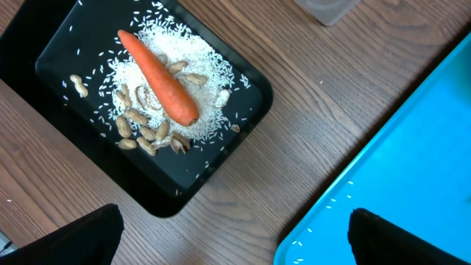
Input: If you read the photo like a line of Hebrew text, does the black tray near (40, 59) come before or after the middle?
Output: after
Input: Which side edge, right or left, could the black tray near (40, 59) reach only after the longer sideways trip?
Output: right
Input: If the right side of the image is trimmed away right up to the gripper, is the carrot removed?
Output: no
